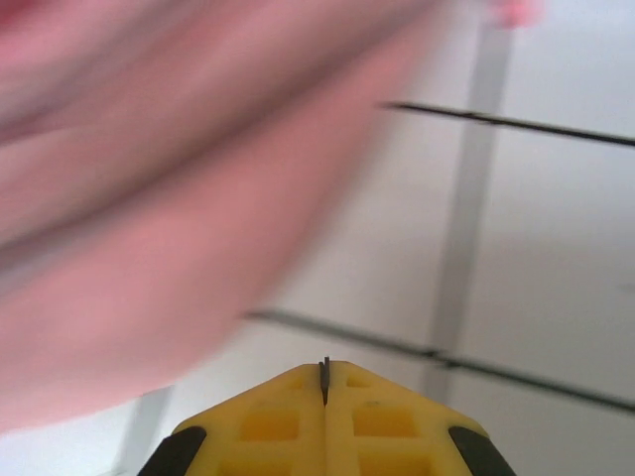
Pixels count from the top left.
> Is the distance from the camera to the spot at pixel 374,50 smaller than the distance from the camera to the spot at pixel 388,303? Reply YES or NO.
NO
> Say the depth of the spot at pixel 566,69. Answer in meters.
0.167
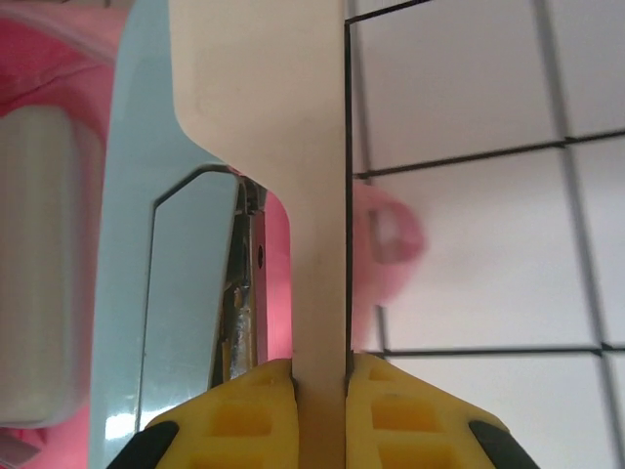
> Is the distance from the camera to the spot at pixel 331,351 smaller than the distance from the camera to the spot at pixel 447,291? Reply YES or NO.
YES
> Say the depth of the spot at pixel 529,143. Answer in meters.
0.195
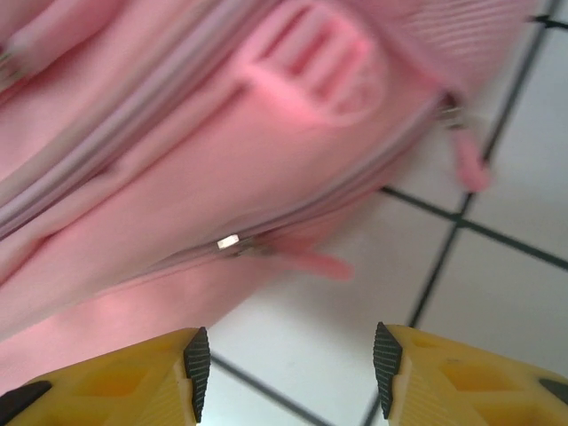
> Is the distance from the camera to the spot at pixel 447,362 smaller than the distance from the camera to the spot at pixel 437,245? Reply YES or NO.
YES
> Say the depth of the spot at pixel 271,309. Answer in meters.
0.153
